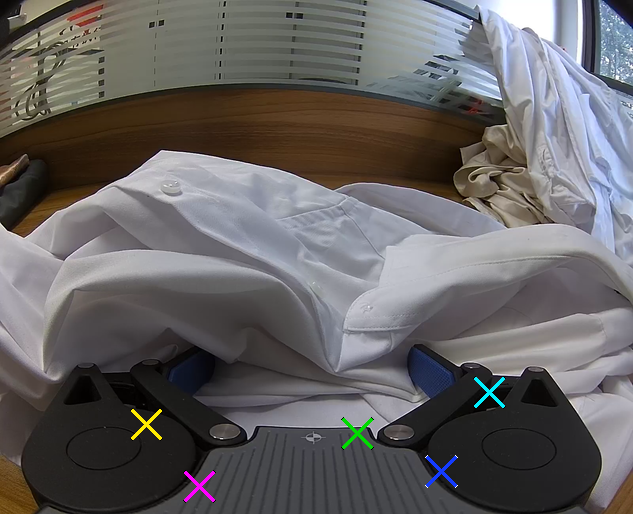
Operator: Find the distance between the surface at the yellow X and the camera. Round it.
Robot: 2 inches
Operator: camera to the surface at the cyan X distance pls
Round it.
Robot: 3 inches
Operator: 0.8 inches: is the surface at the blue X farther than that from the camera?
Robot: Yes
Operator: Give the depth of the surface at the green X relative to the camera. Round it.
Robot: 2 inches
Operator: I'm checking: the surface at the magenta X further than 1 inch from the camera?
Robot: Yes
